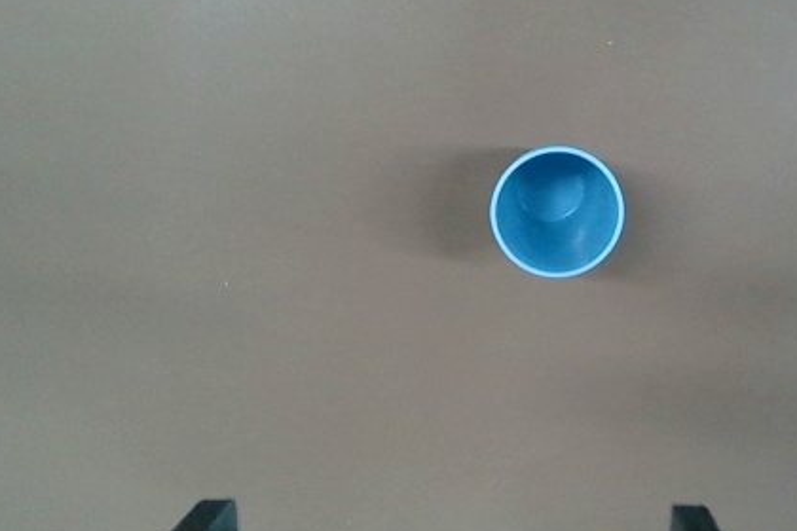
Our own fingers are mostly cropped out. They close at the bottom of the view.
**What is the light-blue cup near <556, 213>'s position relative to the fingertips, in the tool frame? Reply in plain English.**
Looks like 1.9 in to the right, 1.8 in up and 15.0 in forward.

